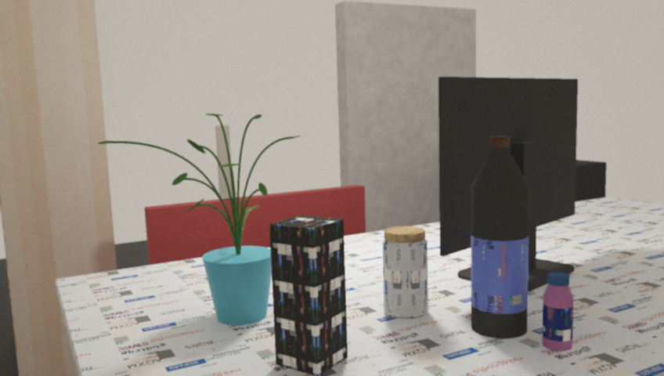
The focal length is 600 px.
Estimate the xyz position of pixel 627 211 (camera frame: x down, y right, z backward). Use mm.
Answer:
(75, 956, -1927)

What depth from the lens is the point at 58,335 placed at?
2.331 meters

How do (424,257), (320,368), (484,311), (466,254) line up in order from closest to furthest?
(320,368), (484,311), (424,257), (466,254)

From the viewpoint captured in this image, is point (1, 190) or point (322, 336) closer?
point (322, 336)

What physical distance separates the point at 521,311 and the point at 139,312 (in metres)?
0.673

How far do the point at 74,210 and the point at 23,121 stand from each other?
1.242 ft

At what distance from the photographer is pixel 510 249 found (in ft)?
2.977

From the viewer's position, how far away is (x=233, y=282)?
99.8cm

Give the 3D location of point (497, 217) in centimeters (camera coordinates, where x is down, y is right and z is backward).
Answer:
(4.4, 25.1, -90.3)

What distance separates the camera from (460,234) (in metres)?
1.113

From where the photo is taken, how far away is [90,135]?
2310 millimetres

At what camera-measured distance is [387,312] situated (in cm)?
103.9

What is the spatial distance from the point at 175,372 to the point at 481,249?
489 mm

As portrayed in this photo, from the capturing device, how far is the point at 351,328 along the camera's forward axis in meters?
0.989

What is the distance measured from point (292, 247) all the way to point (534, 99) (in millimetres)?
710

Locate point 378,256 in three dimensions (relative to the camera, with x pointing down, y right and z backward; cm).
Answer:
(16.7, 11.4, -145.4)

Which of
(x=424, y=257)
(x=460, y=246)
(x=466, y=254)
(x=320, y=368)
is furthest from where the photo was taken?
(x=466, y=254)

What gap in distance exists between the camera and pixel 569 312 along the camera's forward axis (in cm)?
86.8

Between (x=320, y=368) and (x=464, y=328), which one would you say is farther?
(x=464, y=328)

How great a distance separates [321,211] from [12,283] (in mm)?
1196

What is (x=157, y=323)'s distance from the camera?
1.045 m

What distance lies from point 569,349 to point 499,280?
0.139 metres
